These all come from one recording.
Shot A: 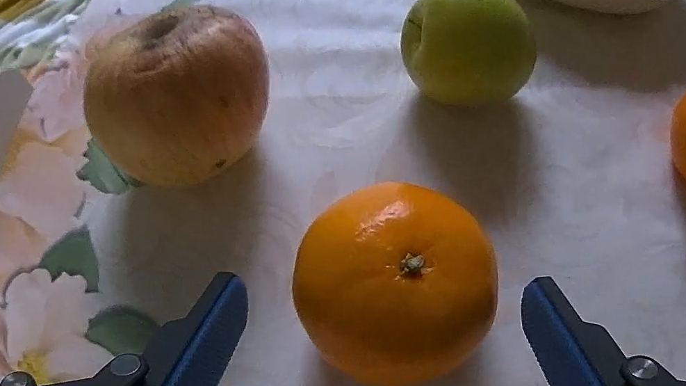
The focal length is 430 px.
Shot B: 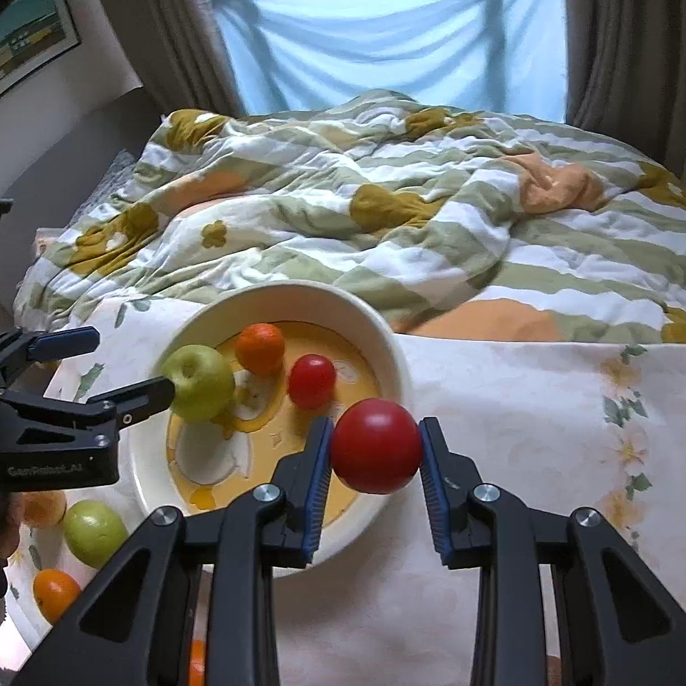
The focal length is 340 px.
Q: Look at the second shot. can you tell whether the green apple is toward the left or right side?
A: left
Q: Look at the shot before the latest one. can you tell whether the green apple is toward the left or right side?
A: right
